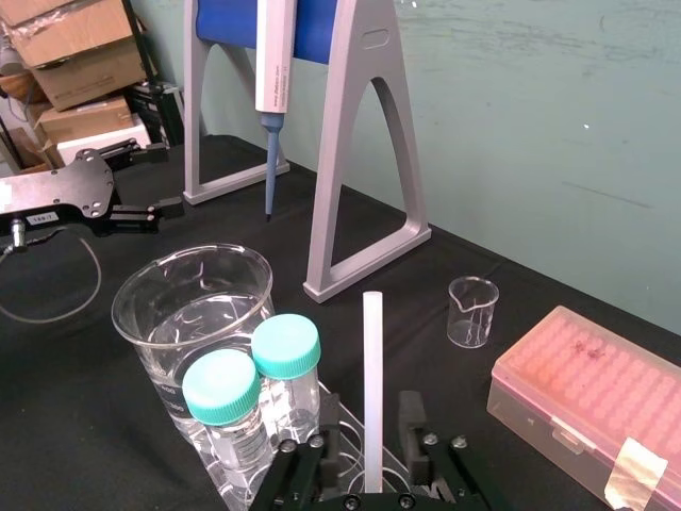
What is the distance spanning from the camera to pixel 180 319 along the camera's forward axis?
282 millimetres

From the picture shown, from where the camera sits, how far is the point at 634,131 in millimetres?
530

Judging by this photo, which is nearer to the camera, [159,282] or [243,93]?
[159,282]

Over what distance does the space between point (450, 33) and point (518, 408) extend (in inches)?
23.69

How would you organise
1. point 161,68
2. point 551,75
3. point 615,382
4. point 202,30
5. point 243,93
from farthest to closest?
1. point 161,68
2. point 243,93
3. point 551,75
4. point 202,30
5. point 615,382

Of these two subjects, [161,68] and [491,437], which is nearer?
[491,437]

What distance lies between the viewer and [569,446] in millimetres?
245

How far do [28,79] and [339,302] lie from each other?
2.019 metres

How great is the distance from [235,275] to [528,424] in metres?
0.219

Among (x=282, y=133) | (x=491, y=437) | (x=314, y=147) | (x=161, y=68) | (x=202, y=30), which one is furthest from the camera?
(x=161, y=68)

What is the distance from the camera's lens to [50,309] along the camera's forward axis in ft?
1.398

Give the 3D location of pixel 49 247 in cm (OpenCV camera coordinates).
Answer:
(-37.1, -1.9, 52.2)

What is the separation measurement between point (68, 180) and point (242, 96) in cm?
106.1

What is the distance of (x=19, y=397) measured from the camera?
1.113 feet

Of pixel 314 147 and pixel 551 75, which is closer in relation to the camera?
pixel 551 75

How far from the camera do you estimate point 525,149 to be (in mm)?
652

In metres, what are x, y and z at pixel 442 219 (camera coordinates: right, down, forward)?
(0.200, -0.087, 0.861)

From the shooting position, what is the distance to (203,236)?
0.518 metres

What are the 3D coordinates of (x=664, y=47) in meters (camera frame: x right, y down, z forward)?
(0.364, -0.244, 0.473)

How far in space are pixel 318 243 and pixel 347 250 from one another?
0.099m

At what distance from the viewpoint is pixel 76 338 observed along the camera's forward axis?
1.281 ft

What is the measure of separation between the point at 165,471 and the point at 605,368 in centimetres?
30.0

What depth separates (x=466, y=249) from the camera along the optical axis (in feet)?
1.520
